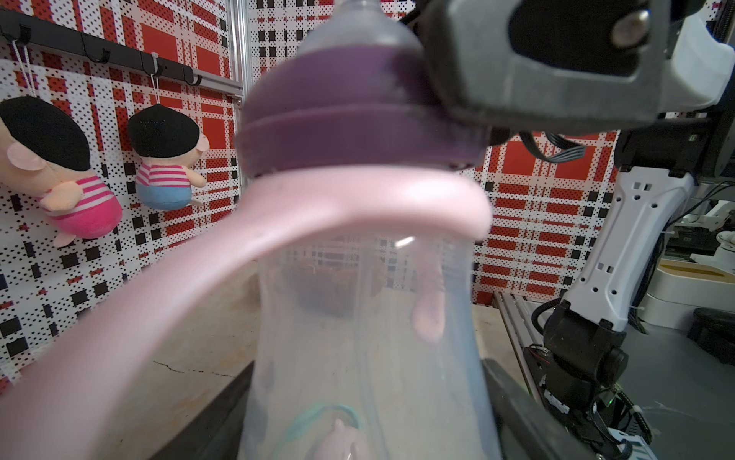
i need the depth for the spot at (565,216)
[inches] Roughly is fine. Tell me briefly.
Looking through the camera, the spot at (565,216) is about 24 in away.

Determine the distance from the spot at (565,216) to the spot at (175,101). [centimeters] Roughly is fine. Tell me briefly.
The distance separating the spot at (565,216) and the spot at (175,101) is roughly 91 cm.

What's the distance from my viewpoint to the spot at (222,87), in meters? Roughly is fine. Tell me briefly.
From where the picture was taken, the spot at (222,87) is about 0.63 m away.

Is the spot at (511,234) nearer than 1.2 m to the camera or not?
yes

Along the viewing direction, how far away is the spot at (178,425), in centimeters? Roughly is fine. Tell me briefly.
The distance between the lens and the spot at (178,425) is 33 cm.

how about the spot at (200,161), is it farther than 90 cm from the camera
no

